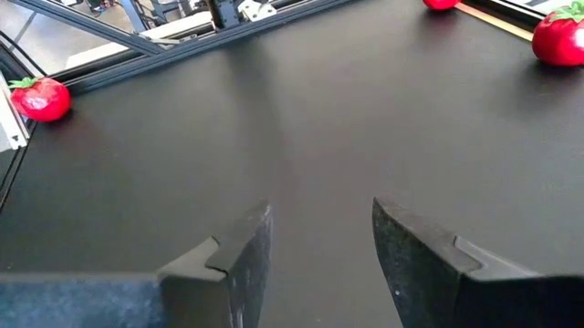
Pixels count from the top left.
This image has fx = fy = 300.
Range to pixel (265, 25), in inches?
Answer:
about 21.9 inches
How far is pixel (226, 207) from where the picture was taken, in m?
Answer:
about 0.298 meters
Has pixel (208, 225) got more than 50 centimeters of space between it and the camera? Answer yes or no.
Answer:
no
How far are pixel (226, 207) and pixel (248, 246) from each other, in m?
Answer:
about 0.233 meters
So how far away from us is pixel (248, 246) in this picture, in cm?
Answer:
about 7.3 centimeters
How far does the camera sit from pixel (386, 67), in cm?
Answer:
about 40.7 centimeters
